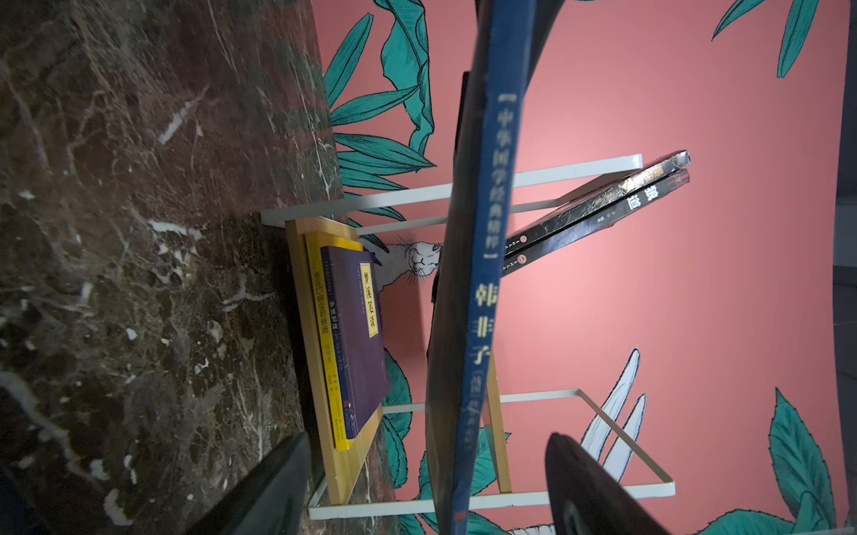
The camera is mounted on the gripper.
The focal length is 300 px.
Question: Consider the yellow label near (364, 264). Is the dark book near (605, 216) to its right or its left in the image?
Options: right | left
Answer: right

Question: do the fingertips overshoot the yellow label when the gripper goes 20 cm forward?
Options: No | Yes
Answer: No

